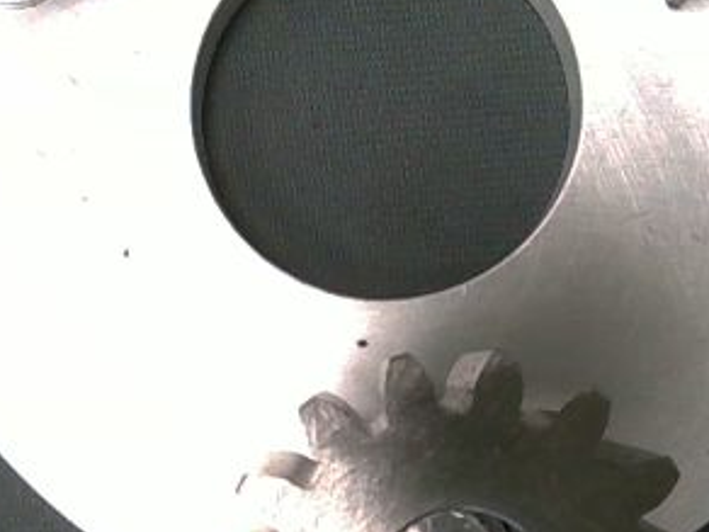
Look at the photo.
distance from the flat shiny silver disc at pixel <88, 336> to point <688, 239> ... 0.08 metres
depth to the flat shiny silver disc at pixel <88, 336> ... 0.12 metres
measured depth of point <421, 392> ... 0.08 metres
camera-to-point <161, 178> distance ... 0.13 metres
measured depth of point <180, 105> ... 0.13 metres
